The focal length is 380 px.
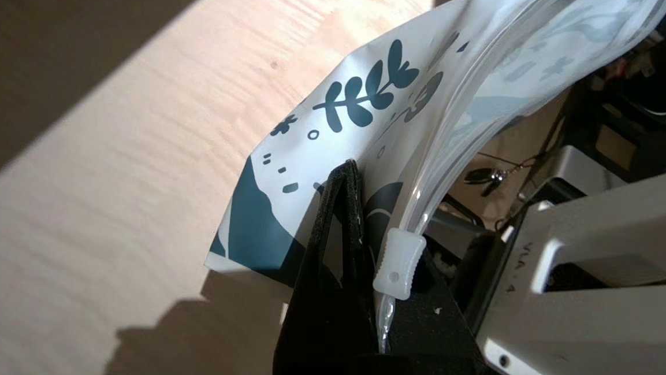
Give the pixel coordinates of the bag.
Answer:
[371,107]

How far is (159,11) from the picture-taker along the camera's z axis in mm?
257

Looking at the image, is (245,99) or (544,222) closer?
(245,99)

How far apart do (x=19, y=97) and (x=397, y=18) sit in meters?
0.277

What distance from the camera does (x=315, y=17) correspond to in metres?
0.297

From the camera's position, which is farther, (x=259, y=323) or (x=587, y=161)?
(x=587, y=161)

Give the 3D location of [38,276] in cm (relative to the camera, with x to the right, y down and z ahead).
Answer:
(-15.1, 4.6, 19.0)

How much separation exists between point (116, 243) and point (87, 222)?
2.0 cm

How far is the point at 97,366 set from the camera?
186 mm

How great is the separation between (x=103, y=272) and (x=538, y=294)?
1.166 feet

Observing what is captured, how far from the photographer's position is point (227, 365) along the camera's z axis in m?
0.207

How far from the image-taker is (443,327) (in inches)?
3.03

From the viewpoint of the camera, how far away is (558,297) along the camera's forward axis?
0.329 metres

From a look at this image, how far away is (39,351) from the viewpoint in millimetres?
180

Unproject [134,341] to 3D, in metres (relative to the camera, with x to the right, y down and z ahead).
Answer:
(-0.104, 0.081, 0.196)

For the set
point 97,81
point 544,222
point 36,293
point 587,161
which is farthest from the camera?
point 587,161

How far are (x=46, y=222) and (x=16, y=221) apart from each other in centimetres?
1.3

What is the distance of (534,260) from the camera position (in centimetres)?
38.7
